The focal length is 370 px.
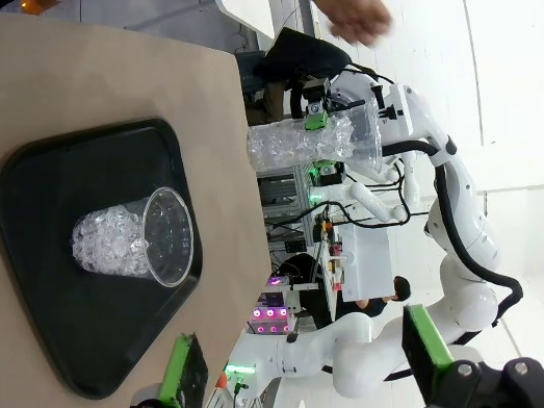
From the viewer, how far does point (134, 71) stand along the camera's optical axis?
0.474 m

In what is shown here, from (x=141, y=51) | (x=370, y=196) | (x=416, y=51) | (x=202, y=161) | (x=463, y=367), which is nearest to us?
(x=463, y=367)

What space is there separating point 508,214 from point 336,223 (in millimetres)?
2324

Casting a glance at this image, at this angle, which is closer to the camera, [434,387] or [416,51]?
[434,387]

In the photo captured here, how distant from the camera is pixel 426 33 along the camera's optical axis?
11.642 feet

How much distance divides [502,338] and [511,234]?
1.358 meters

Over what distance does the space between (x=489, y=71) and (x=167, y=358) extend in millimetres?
4202

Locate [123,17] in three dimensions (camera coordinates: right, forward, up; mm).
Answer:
(-810, 1750, 1009)

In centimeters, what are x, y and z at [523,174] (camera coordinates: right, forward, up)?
(284.2, 358.8, 38.1)

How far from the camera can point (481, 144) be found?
12.061 ft

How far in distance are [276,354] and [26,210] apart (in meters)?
0.748

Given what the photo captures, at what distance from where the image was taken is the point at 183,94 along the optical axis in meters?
0.614

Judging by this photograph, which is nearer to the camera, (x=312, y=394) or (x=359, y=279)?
(x=359, y=279)

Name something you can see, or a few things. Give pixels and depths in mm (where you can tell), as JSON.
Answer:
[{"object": "short clear iced cup", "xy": [132, 240]}, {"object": "black tray", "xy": [59, 341], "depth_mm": 311}]

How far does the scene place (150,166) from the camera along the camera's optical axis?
1.649ft

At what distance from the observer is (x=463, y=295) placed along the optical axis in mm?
712

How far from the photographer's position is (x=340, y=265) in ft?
9.301

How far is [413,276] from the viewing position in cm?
403.4
